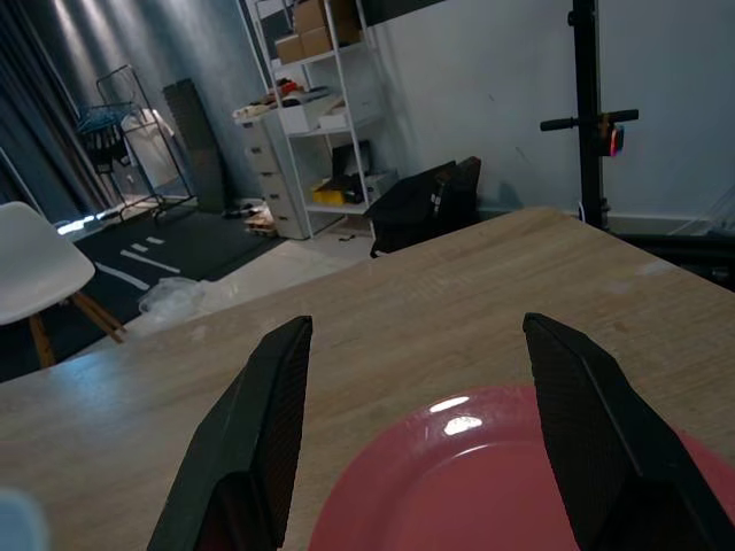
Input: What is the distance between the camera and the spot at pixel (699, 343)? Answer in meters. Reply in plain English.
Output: The spot at pixel (699, 343) sits about 0.34 m away.
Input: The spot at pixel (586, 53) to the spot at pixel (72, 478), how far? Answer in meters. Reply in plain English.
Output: roughly 1.29 m
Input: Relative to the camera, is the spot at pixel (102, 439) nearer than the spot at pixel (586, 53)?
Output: yes
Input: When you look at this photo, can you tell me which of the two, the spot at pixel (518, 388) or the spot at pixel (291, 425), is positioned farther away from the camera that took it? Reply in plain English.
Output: The spot at pixel (518, 388), by depth.
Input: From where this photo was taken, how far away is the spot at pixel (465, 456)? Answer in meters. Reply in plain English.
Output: 0.30 m, roughly.
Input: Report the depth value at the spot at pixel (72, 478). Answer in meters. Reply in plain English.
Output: About 0.39 m.
